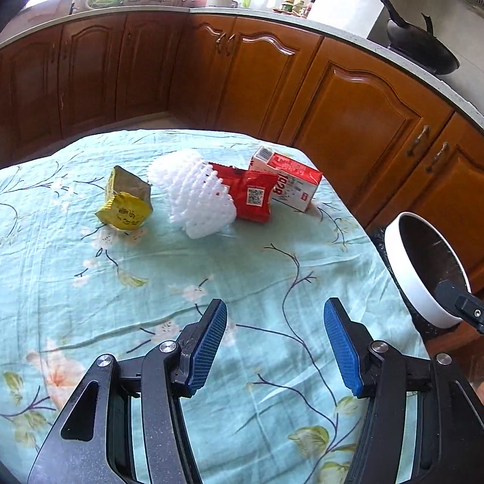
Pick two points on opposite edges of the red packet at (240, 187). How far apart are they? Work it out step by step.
True span: about 4.7 cm
Edges: (236, 216), (244, 170)
Span in pixels = sqrt((244 - 236)^2 + (216 - 170)^2) = 47 px
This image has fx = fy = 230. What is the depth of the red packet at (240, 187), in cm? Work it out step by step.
Distance from the camera = focal length * true span / span in pixels = 230 * 4.7 / 47 = 23.0 cm
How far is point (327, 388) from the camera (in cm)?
15.9
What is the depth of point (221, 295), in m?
0.183
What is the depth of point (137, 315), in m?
0.147
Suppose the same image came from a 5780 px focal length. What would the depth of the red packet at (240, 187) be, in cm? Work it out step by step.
Distance from the camera = focal length * true span / span in pixels = 5780 * 4.7 / 47 = 578.0 cm
